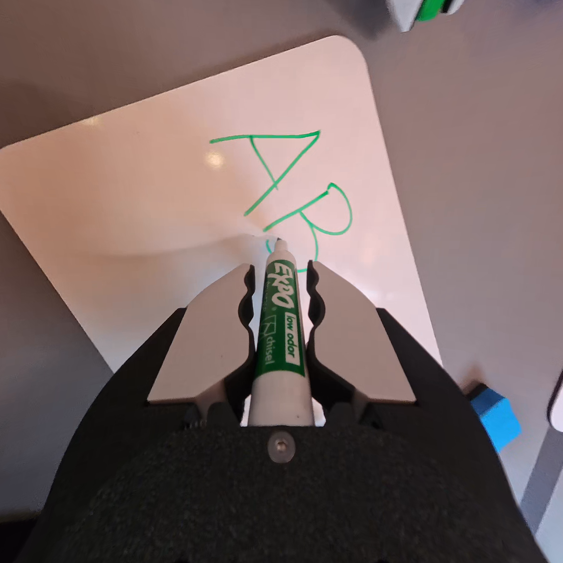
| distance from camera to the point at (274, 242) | 16.3 cm |
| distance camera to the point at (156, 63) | 13.2 cm |
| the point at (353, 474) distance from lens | 4.6 cm |
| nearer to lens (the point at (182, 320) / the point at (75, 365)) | The point at (182, 320) |
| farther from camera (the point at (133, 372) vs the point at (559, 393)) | The point at (559, 393) |
